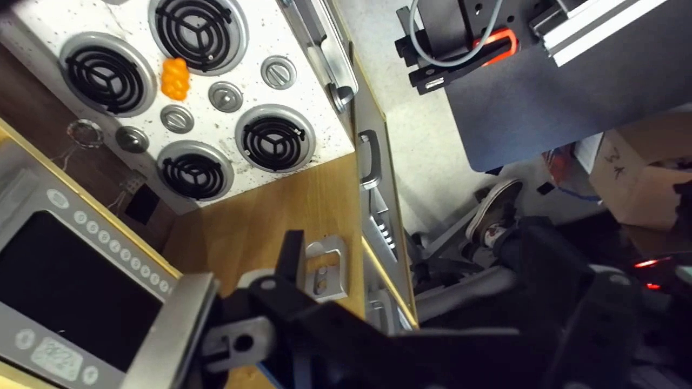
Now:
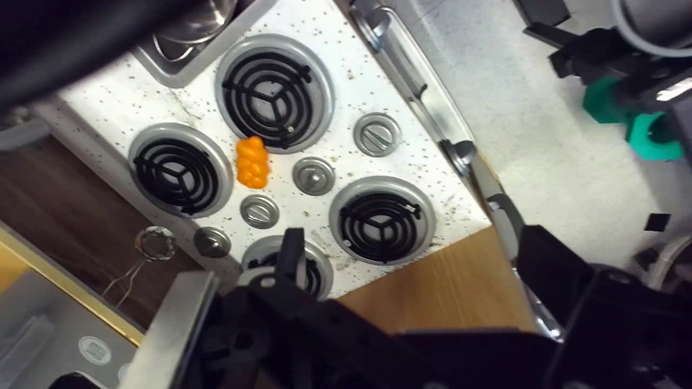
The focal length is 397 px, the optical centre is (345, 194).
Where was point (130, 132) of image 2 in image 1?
[62, 34]
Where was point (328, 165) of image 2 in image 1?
[238, 89]
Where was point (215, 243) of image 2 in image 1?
[135, 140]
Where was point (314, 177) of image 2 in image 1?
[226, 98]
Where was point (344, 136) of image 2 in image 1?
[253, 69]
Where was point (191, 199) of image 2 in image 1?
[117, 101]
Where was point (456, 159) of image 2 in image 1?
[337, 99]
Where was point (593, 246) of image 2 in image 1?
[448, 181]
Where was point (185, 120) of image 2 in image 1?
[118, 33]
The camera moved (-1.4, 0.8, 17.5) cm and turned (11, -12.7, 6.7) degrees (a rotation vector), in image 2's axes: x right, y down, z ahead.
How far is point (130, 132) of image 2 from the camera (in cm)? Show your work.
Same point in image 1: (62, 34)
Lens distortion: small
With the camera's turn undone = (62, 34) rotated by (-11, 12.7, -6.7) degrees = (178, 154)
Shift in x = 178 - 130 = 48 px
Pixels from centre = 178 - 345 = -167 px
Depth = (focal length × move right - pixels from centre × move ahead) / shift = (397 × (-1.4) - (-167) × 17.5) / 48 = (-555.8 - (-2922.5)) / 48 = 2366.7 / 48 = 49.3 cm
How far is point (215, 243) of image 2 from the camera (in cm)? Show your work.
Same point in image 1: (135, 140)
Lens distortion: small
With the camera's turn undone = (135, 140) rotated by (-11, 12.7, -6.7) degrees = (238, 236)
Shift in x = 238 - 215 = 23 px
Pixels from centre = 238 - 345 = -107 px
Depth = (focal length × move right - pixels from centre × move ahead) / shift = (397 × (-1.4) - (-107) × 17.5) / 23 = (-555.8 - (-1872.5)) / 23 = 1316.7 / 23 = 57.2 cm
